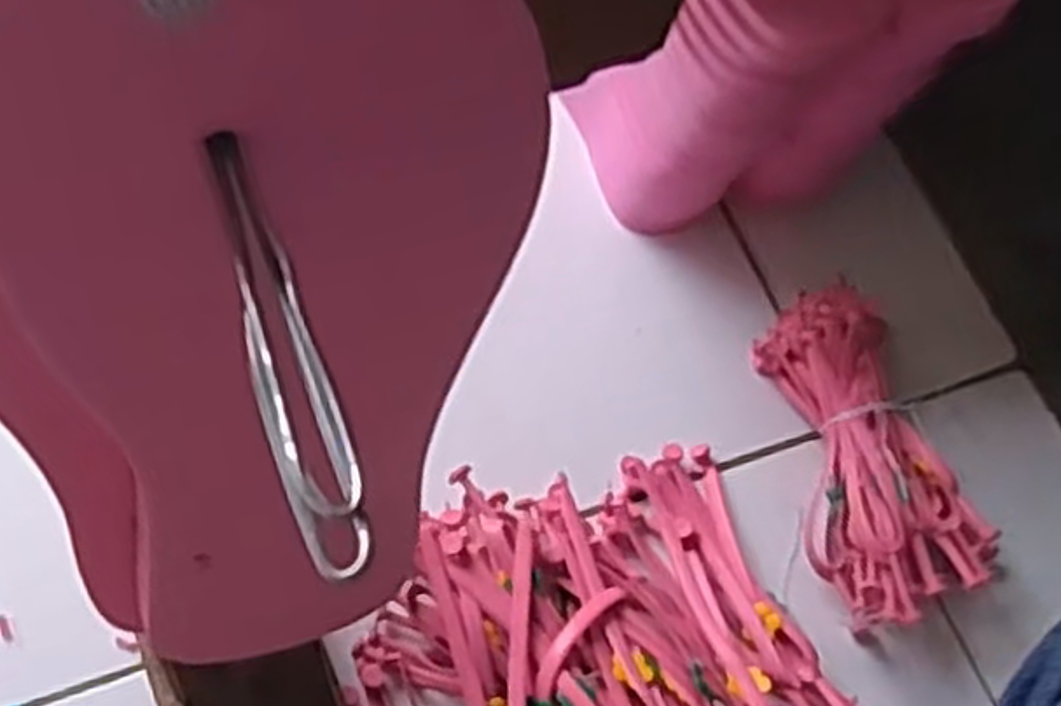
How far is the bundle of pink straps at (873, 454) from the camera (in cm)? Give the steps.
Edge pixels: (777, 313), (934, 608)
Real size ≈ 20.7 cm
Size in the image = sqrt((934 - 777)^2 + (608 - 313)^2) = 334 px
Focal length ≈ 1240 px
Distance from the camera = focal length * real size / size in the image = 1240 * 20.7 / 334 = 76.9 cm
